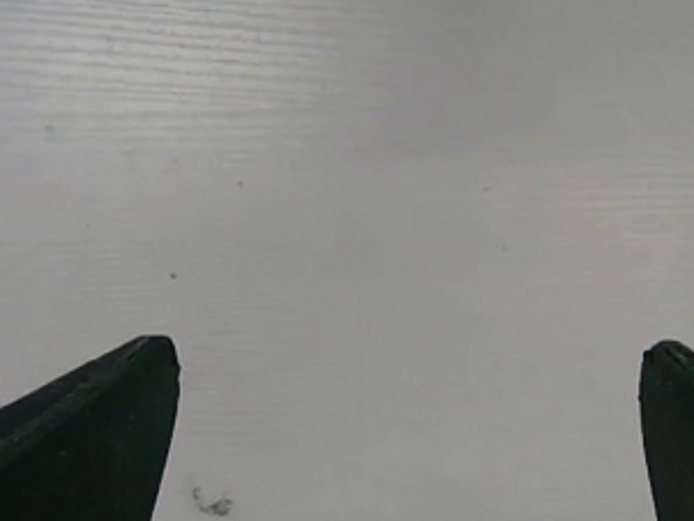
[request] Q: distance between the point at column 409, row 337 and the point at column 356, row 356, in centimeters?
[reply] 2.3 centimeters
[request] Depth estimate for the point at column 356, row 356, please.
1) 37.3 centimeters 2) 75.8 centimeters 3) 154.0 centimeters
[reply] 1
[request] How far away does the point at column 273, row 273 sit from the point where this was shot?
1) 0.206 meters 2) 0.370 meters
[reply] 2
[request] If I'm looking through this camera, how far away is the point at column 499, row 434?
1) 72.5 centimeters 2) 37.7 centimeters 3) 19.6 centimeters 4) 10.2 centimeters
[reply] 2
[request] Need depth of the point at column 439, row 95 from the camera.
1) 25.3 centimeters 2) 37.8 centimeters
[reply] 2
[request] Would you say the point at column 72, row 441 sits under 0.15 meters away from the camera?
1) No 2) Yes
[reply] 2
